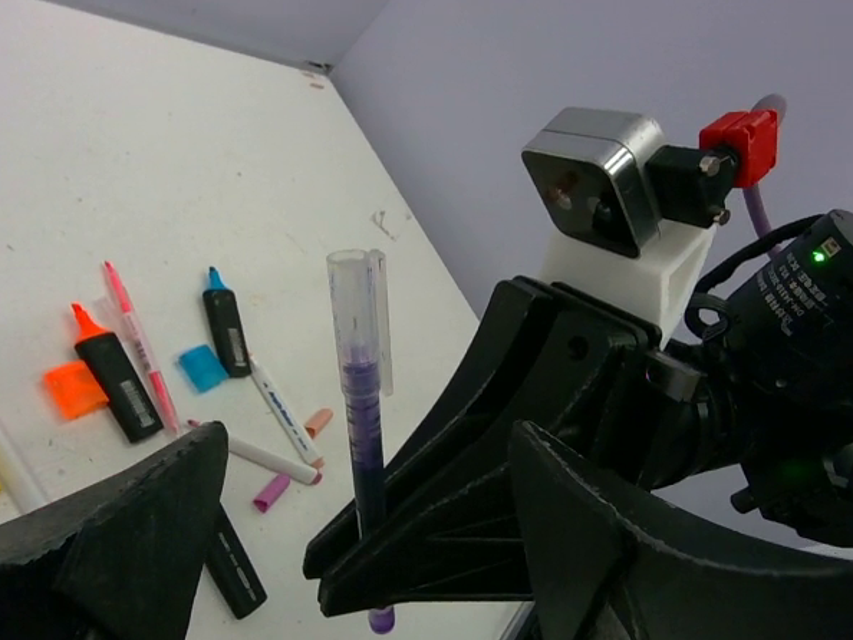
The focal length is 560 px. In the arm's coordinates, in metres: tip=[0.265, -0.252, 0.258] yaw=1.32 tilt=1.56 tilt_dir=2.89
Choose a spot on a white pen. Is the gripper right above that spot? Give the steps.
White pen: at (264, 385)
Spot straight below the gripper: (74, 625)
Error right in the image ≈ 0.076 m
Error up in the image ≈ 0.191 m
Image right, in the arm's axes = (cos(yaw), sin(yaw)) = (cos(1.32), sin(1.32)) = (0.248, 0.969)
Image up, in the arm's axes = (-sin(yaw), cos(yaw)) = (-0.969, 0.248)
Move = error right × image right + error up × image up = 0.076 × (0.248, 0.969) + 0.191 × (-0.969, 0.248) = (-0.166, 0.121) m
Goal = tip + move = (0.265, -0.252) + (-0.166, 0.121) = (0.099, -0.131) m
Distance to move = √((-0.166)² + 0.121²) = 0.205 m
Lined up (within 0.02 m)? 0.205 ≥ 0.02, so no
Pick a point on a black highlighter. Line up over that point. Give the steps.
Black highlighter: at (220, 303)
Spot straight below the gripper: (74, 625)
Error right in the image ≈ 0.020 m
Error up in the image ≈ 0.237 m
Image right, in the arm's axes = (cos(yaw), sin(yaw)) = (cos(1.32), sin(1.32)) = (0.248, 0.969)
Image up, in the arm's axes = (-sin(yaw), cos(yaw)) = (-0.969, 0.248)
Move = error right × image right + error up × image up = 0.020 × (0.248, 0.969) + 0.237 × (-0.969, 0.248) = (-0.225, 0.078) m
Goal = tip + move = (0.265, -0.252) + (-0.225, 0.078) = (0.040, -0.174) m
Distance to move = √((-0.225)² + 0.078²) = 0.238 m
Lined up already (within 0.02 m)? 0.238 ≥ 0.02, so no
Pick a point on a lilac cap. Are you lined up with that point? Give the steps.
Lilac cap: at (272, 492)
Spot straight below the gripper: (74, 625)
Error right in the image ≈ 0.097 m
Error up in the image ≈ 0.103 m
Image right, in the arm's axes = (cos(yaw), sin(yaw)) = (cos(1.32), sin(1.32)) = (0.248, 0.969)
Image up, in the arm's axes = (-sin(yaw), cos(yaw)) = (-0.969, 0.248)
Move = error right × image right + error up × image up = 0.097 × (0.248, 0.969) + 0.103 × (-0.969, 0.248) = (-0.076, 0.120) m
Goal = tip + move = (0.265, -0.252) + (-0.076, 0.120) = (0.189, -0.132) m
Distance to move = √((-0.076)² + 0.120²) = 0.142 m
Lined up (within 0.02 m)? 0.142 ≥ 0.02, so no
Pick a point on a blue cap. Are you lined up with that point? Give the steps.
Blue cap: at (201, 365)
Spot straight below the gripper: (74, 625)
Error right in the image ≈ 0.021 m
Error up in the image ≈ 0.178 m
Image right, in the arm's axes = (cos(yaw), sin(yaw)) = (cos(1.32), sin(1.32)) = (0.248, 0.969)
Image up, in the arm's axes = (-sin(yaw), cos(yaw)) = (-0.969, 0.248)
Move = error right × image right + error up × image up = 0.021 × (0.248, 0.969) + 0.178 × (-0.969, 0.248) = (-0.167, 0.064) m
Goal = tip + move = (0.265, -0.252) + (-0.167, 0.064) = (0.098, -0.188) m
Distance to move = √((-0.167)² + 0.064²) = 0.179 m
Lined up (within 0.02 m)? 0.179 ≥ 0.02, so no
